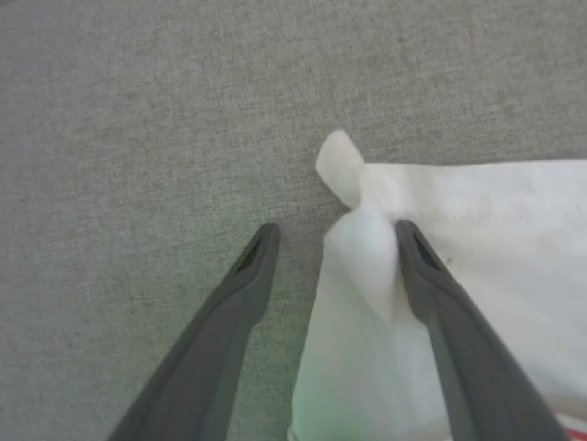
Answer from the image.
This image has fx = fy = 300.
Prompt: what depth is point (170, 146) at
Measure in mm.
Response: 111 millimeters

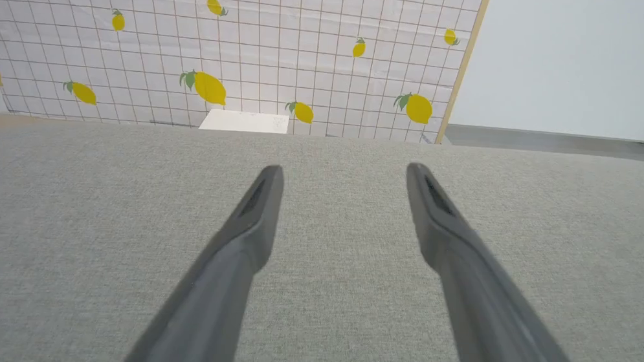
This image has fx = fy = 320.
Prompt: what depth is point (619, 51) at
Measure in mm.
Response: 979 millimeters

